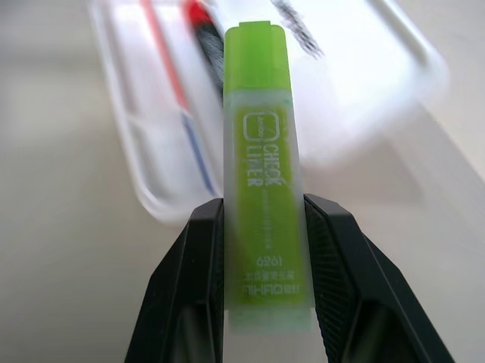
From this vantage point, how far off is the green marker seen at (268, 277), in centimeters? 7.8
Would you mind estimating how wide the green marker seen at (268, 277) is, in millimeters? 23
